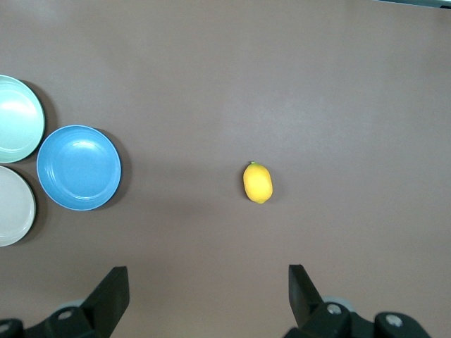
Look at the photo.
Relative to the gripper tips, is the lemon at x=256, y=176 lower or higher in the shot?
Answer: In the shot, the lemon at x=256, y=176 appears higher than the gripper tips.
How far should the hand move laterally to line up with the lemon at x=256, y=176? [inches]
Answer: For the lemon at x=256, y=176: 2.9 in to the right.
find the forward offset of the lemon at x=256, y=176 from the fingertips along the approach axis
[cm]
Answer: Roughly 40.1 cm ahead of the tips.
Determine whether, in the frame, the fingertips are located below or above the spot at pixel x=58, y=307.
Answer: The fingertips appear above the spot at pixel x=58, y=307 in the frame.
